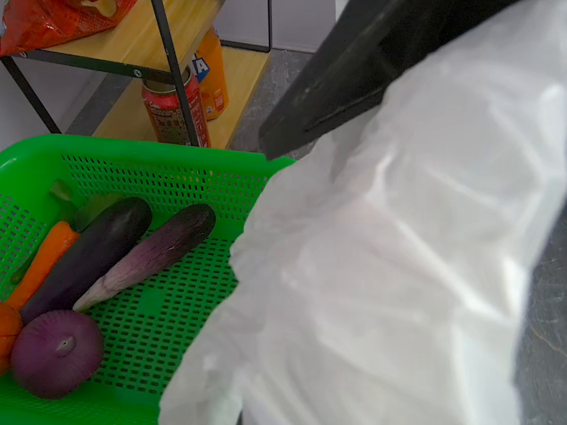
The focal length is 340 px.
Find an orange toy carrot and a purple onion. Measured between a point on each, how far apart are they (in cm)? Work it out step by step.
Orange toy carrot: at (62, 236), depth ≈ 38.5 cm
Purple onion: at (58, 351), depth ≈ 30.2 cm
Gap in the image plane ≈ 10.3 cm
Depth gap = 38.5 − 30.2 = 8.3 cm
Distance = √(gap in the image plane² + depth gap²) = √(10.3² + 8.3²) = 13.2 cm
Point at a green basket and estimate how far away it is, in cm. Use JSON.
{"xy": [102, 423], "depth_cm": 25.9}
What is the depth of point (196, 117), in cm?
40.0
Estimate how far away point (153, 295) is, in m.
0.383
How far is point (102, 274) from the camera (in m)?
0.370
